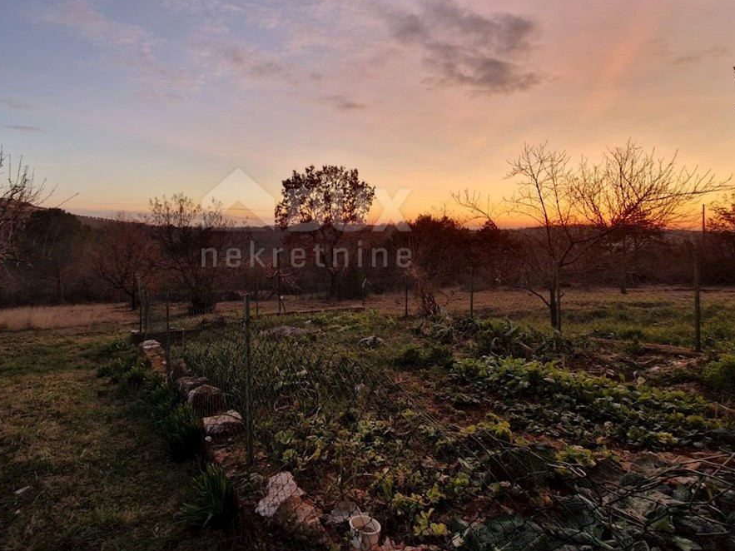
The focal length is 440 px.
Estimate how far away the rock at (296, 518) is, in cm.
275.6
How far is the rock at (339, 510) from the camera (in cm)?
276.6
